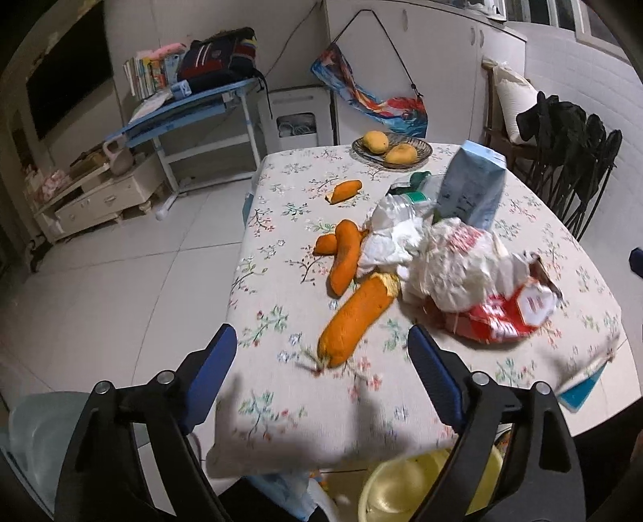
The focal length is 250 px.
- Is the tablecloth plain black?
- No, it's pale with flowers.
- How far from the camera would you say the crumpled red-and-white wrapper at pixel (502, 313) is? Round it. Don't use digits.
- seventeen centimetres
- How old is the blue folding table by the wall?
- The photo can't tell me that.
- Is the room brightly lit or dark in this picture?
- The room is fairly bright, with pale floor tiles and walls clearly visible.
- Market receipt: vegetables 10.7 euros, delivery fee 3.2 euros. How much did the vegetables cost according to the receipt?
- 10.7 euros
